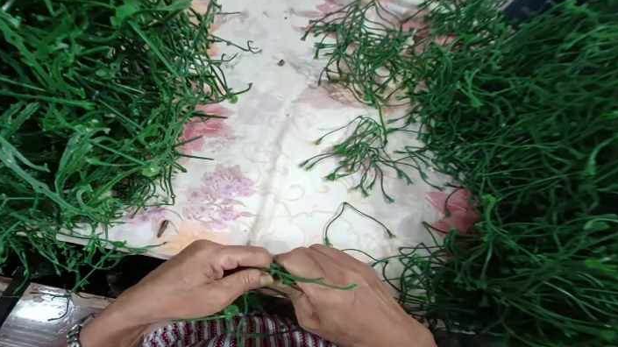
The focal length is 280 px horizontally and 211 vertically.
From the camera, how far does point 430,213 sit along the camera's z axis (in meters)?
0.344

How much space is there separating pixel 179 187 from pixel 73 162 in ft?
0.407

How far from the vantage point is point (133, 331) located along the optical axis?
14.7 centimetres

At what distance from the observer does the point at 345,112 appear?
1.306 ft

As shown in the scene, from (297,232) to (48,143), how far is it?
235mm

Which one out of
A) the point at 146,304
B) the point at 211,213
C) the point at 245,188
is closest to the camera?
the point at 146,304

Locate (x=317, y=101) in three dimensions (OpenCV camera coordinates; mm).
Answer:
(6, -114, 399)

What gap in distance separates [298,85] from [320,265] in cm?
31.6

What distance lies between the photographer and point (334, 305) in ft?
0.555

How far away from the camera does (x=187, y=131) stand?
1.049 feet

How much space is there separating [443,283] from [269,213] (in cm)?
18.7

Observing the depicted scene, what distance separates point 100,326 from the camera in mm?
137

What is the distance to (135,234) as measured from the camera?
0.762ft

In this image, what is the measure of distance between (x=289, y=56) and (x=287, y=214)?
29.5cm

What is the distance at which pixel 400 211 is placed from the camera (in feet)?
1.098

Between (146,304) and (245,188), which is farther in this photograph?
(245,188)

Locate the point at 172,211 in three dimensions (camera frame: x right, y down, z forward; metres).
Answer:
(-0.138, 0.048, 0.260)

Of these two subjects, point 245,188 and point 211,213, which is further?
point 245,188

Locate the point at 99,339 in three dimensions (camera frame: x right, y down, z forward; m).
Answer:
(-0.139, 0.147, 0.134)

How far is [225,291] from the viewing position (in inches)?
6.11

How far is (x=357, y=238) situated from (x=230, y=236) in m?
0.133

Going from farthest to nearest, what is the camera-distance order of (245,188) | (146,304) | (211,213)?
(245,188)
(211,213)
(146,304)
